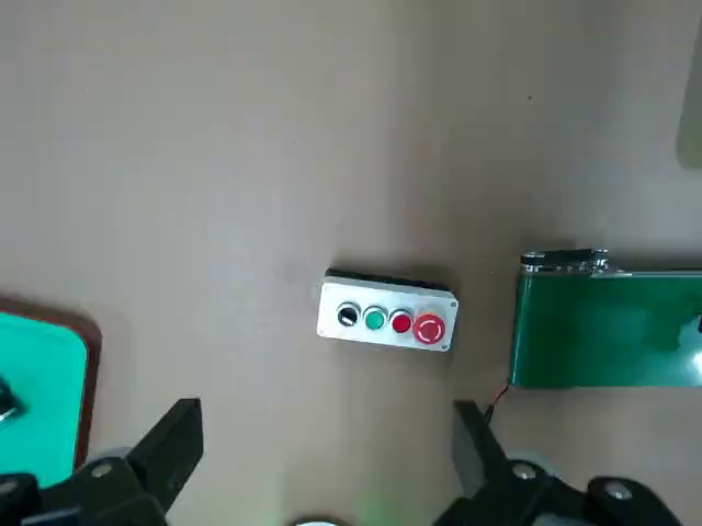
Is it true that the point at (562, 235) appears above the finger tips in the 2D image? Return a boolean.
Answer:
true
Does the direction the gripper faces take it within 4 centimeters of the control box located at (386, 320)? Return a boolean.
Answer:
false
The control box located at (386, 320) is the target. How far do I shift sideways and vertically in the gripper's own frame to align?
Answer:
right by 4.3 centimeters and down by 5.8 centimeters
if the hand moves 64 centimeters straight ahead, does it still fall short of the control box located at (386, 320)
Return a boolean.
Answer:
false
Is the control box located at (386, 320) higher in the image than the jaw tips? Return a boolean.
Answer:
true
